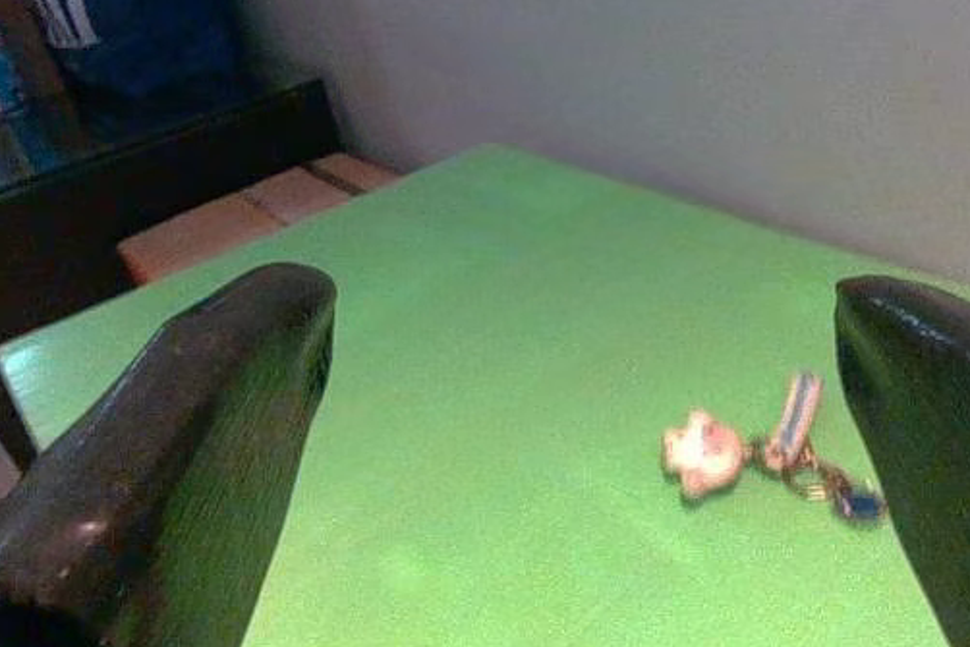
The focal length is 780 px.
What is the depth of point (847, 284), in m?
0.09
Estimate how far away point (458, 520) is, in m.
0.37
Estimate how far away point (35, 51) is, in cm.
109.6
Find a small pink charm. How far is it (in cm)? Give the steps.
Location: (704, 452)
Edge pixels: (684, 429), (727, 486)
Size in pixels = sqrt((727 - 684)^2 + (486 - 429)^2) = 71 px
Real size ≈ 3.1 cm
Distance from the camera = focal length * real size / size in pixels = 780 * 3.1 / 71 = 34.1 cm
